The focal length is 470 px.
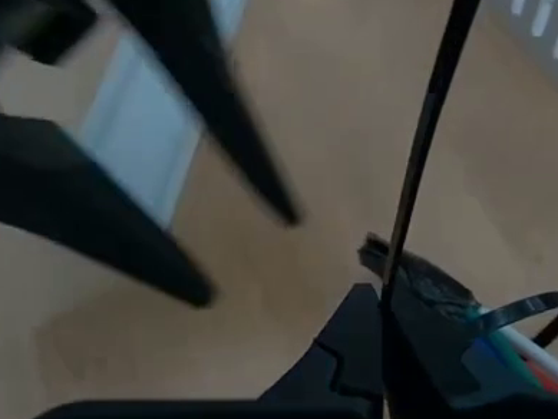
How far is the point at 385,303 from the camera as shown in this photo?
3.59 inches

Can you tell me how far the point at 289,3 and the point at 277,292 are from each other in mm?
145

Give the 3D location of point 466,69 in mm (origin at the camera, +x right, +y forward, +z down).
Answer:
(81, 194, -60)

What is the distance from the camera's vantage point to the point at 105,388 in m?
0.166

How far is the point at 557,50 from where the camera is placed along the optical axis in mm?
182

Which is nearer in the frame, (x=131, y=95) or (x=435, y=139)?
(x=435, y=139)

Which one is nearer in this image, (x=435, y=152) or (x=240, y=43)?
(x=435, y=152)

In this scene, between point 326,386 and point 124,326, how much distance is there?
132mm

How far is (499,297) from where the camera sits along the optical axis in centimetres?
15.1

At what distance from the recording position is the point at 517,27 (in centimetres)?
19.7

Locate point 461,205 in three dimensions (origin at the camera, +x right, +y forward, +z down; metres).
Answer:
(0.068, 0.168, -0.001)

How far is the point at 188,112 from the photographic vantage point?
0.702 feet

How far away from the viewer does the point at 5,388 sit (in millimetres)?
174

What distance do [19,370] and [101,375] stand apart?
0.032 meters

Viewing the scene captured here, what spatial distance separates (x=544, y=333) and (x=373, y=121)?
4.06 inches

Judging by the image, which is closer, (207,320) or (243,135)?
(243,135)

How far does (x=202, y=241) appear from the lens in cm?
18.4

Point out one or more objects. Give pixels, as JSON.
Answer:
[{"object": "black zip tie", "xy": [431, 124]}]
